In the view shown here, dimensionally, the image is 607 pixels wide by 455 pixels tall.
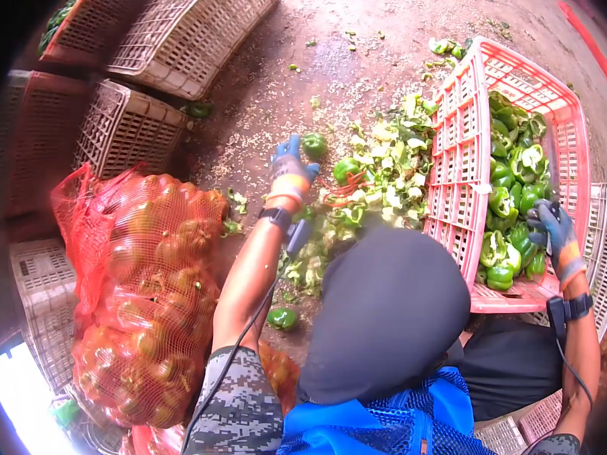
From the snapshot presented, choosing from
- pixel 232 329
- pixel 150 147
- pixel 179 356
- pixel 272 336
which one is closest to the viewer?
pixel 232 329

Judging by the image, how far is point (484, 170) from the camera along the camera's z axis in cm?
26.4

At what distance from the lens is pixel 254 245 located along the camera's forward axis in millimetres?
377

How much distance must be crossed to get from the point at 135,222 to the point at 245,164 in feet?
1.117

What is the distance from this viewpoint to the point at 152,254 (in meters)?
0.425

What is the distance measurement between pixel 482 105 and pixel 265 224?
42.1 cm

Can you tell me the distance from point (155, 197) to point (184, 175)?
24.0 cm

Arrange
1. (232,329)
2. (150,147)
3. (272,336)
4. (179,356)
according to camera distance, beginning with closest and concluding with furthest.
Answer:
(232,329)
(179,356)
(150,147)
(272,336)

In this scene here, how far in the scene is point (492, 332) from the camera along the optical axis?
14.24 inches

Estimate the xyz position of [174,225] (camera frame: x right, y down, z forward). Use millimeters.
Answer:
(-293, -9, 473)

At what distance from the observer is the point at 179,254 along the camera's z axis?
0.467 m

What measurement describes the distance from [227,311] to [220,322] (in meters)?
0.022

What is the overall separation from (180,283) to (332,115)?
0.553 metres

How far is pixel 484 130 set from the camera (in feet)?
0.837

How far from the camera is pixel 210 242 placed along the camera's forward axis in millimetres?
549

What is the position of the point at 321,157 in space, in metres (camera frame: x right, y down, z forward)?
(0.045, -0.180, 0.582)

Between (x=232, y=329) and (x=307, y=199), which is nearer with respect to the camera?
(x=232, y=329)

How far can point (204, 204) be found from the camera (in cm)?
56.1

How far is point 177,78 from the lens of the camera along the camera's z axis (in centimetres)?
48.9

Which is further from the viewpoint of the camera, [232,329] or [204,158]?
[204,158]

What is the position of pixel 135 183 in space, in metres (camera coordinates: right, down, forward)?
(-0.411, -0.115, 0.455)

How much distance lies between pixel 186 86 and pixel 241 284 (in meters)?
0.616

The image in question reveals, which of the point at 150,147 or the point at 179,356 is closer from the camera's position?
the point at 179,356
